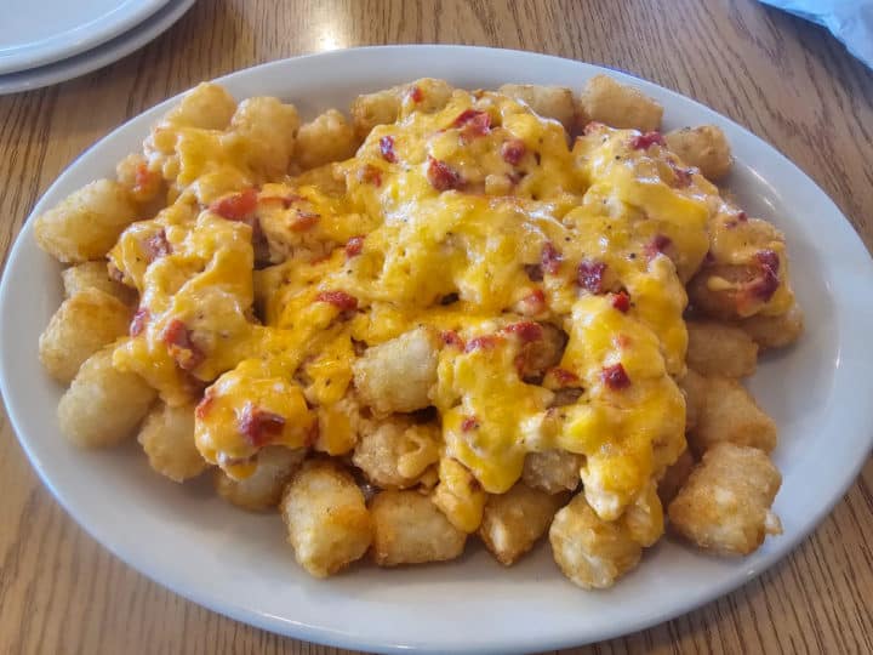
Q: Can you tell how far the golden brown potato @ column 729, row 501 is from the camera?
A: 13.6 inches
